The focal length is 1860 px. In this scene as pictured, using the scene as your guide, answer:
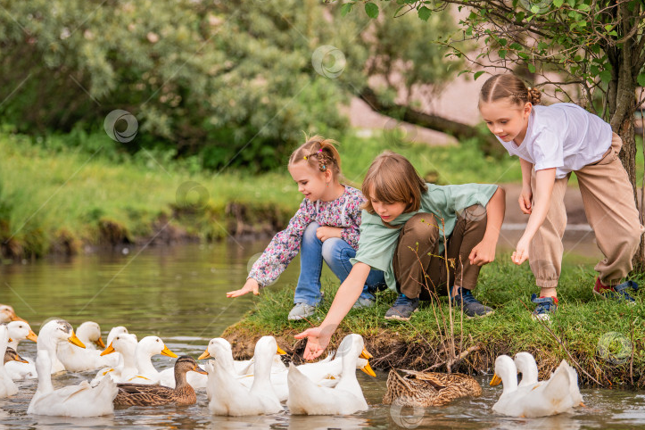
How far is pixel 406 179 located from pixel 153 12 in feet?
101

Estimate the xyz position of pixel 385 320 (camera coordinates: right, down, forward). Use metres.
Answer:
(0.41, 0.68, 11.92)

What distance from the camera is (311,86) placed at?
45029mm

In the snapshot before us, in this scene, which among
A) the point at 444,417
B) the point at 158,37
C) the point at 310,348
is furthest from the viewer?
the point at 158,37

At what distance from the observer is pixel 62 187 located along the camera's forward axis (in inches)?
1251

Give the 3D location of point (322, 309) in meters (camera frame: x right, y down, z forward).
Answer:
(0.00, 0.64, 12.62)

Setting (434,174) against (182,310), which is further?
(434,174)

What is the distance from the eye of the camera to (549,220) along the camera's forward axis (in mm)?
11310

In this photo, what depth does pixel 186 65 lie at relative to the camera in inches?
1686

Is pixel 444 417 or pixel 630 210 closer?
pixel 444 417

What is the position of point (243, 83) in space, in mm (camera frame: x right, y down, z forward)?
(-1798, -2980, 42179)

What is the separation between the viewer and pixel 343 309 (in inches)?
426

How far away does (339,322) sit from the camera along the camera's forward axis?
36.0ft

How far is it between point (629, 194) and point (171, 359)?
338 cm

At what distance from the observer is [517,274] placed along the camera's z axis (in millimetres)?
14436

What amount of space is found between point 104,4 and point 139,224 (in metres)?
11.5

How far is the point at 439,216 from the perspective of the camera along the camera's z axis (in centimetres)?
1182

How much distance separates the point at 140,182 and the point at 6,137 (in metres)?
4.89

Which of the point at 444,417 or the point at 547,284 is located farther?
the point at 547,284

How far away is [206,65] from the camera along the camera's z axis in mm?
42207

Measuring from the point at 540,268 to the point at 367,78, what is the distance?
37.2m

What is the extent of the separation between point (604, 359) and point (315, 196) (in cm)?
281

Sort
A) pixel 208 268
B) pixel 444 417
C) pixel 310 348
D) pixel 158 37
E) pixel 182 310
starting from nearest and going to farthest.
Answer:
pixel 444 417 → pixel 310 348 → pixel 182 310 → pixel 208 268 → pixel 158 37
